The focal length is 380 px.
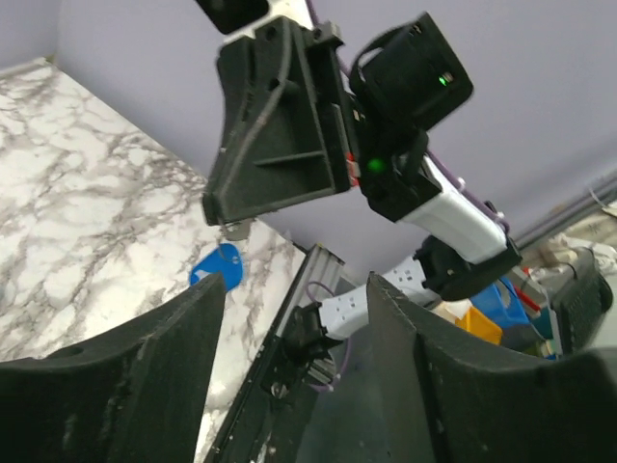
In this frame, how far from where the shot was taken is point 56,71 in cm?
82.4

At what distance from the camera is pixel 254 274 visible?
81.8 cm

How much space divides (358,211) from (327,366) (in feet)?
1.161

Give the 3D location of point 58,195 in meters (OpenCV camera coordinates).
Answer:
(-0.451, -0.073, 0.667)

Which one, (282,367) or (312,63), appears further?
(282,367)

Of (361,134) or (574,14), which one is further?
(574,14)

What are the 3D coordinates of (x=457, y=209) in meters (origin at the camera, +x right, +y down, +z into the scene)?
(0.158, -0.028, 0.406)

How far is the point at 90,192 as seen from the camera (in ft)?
2.315

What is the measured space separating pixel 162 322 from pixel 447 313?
1.047 meters

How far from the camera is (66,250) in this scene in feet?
2.039

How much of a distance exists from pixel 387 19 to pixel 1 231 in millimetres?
702

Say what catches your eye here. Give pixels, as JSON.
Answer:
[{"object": "blue keyring", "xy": [229, 267]}]

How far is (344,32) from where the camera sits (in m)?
0.642

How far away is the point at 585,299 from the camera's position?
30.41 inches

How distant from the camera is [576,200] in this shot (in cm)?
69.7

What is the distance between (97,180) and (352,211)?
0.542 metres

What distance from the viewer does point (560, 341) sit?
66.5cm
